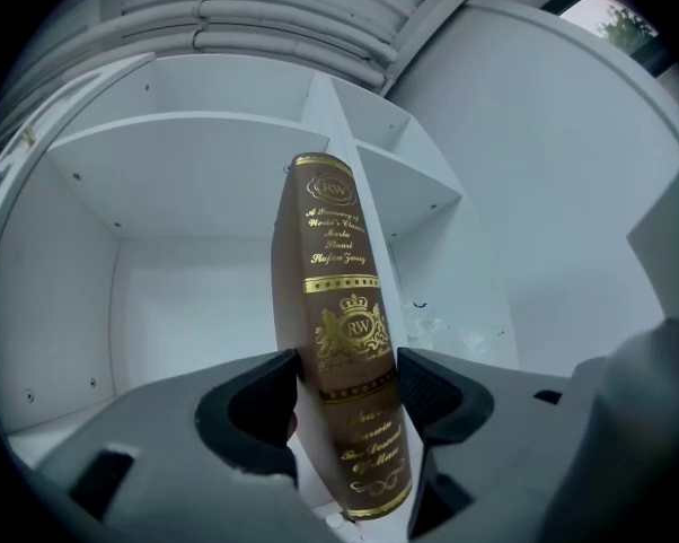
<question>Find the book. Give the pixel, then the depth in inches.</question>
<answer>column 335, row 274, 3.0 inches</answer>
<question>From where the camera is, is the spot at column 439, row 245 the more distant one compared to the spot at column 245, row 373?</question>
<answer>Yes</answer>
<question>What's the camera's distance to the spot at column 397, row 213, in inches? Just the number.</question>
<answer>12.8</answer>
